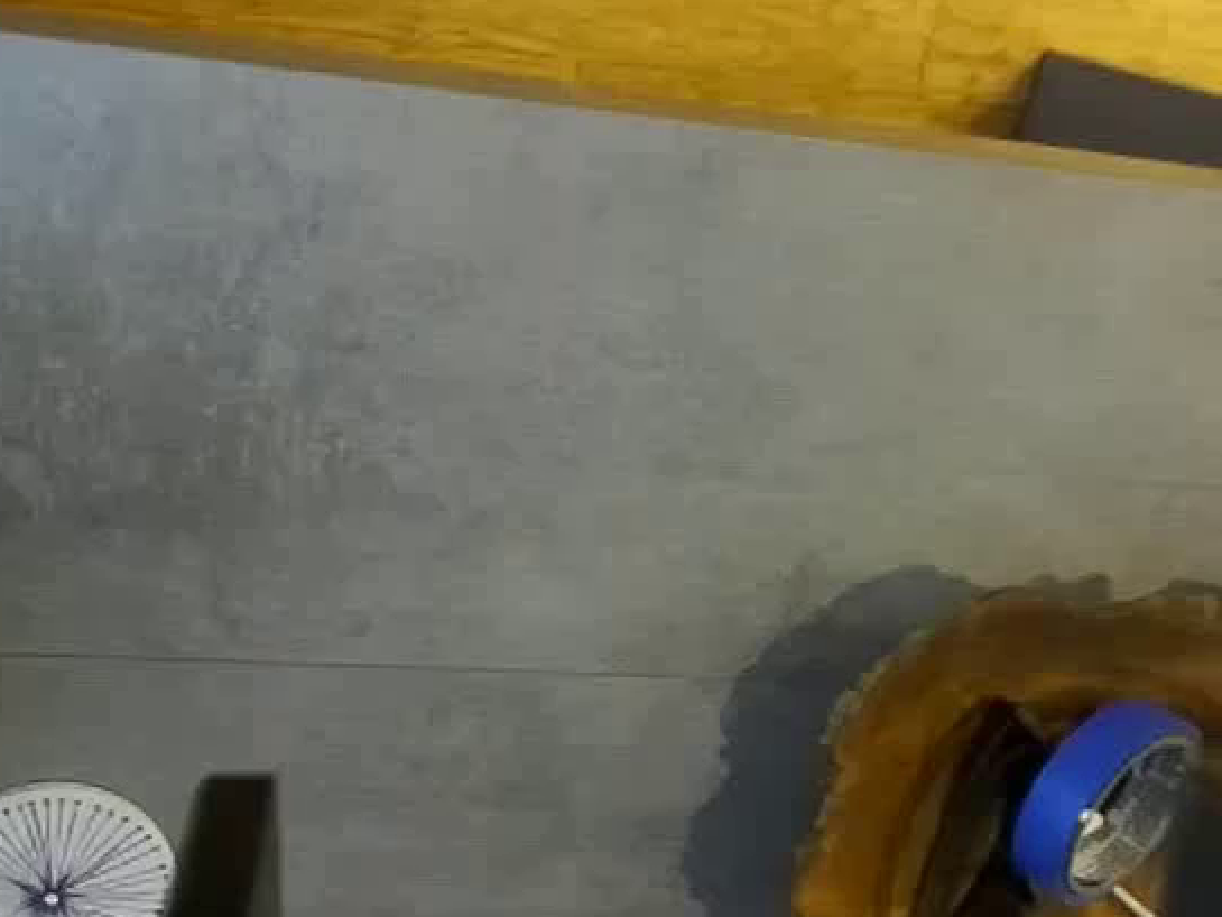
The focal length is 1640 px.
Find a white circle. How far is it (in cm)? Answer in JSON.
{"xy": [52, 864], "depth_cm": 67.1}
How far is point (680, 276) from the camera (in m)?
0.616
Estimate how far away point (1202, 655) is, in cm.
72.4
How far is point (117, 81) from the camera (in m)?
0.544
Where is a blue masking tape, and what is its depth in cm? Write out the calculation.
Location: (1119, 736)
Opposite edges: (1033, 886), (1149, 705)
Apparent size = √((1149 − 1033)² + (886 − 705)²) = 215 px
Real size ≈ 9.2 cm
Distance = focal length × real size ÷ apparent size = 1640 × 9.2 ÷ 215 = 70.2 cm
